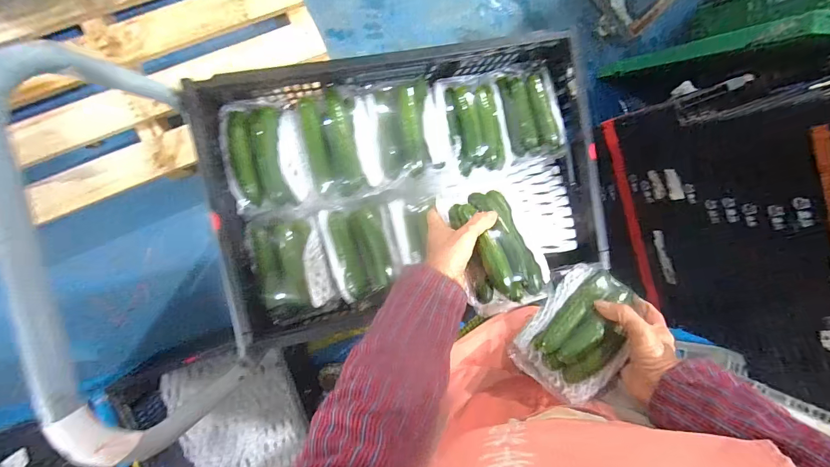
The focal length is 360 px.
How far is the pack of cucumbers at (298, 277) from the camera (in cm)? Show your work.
Opposite edges: (275, 219), (305, 317)
True size ≈ 16.1 cm
Apparent size = √((305 − 275)² + (317 − 219)²) = 102 px
Depth = focal length × true size / apparent size = 360 × 16.1 / 102 = 56.8 cm
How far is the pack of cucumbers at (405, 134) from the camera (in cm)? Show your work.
Opposite edges: (400, 82), (412, 177)
True size ≈ 15.3 cm
Apparent size = √((412 − 400)² + (177 − 82)²) = 96 px
Depth = focal length × true size / apparent size = 360 × 15.3 / 96 = 57.4 cm
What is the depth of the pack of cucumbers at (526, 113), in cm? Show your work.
Opposite edges: (522, 72), (543, 156)
True size ≈ 14.7 cm
Apparent size = √((543 − 522)² + (156 − 72)²) = 87 px
Depth = focal length × true size / apparent size = 360 × 14.7 / 87 = 60.8 cm
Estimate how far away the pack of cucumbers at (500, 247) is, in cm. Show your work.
Opposite edges: (475, 192), (507, 309)
True size ≈ 15.8 cm
Apparent size = √((507 − 475)² + (309 − 192)²) = 121 px
Depth = focal length × true size / apparent size = 360 × 15.8 / 121 = 47.0 cm
